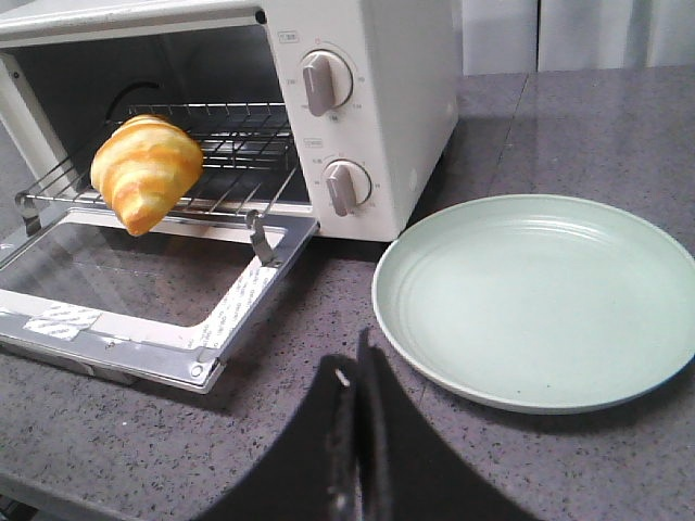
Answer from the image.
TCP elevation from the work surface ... 16.5 cm
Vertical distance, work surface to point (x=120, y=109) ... 8.6 cm
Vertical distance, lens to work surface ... 25.8 cm
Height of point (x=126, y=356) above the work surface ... 3.4 cm
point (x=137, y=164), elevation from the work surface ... 10.9 cm
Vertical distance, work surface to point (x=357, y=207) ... 5.8 cm
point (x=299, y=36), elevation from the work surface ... 17.7 cm
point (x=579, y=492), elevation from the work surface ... 0.0 cm
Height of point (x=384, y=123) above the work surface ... 11.9 cm
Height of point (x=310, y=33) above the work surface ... 17.8 cm
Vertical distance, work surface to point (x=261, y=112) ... 3.9 cm
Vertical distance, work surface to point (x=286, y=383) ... 0.0 cm
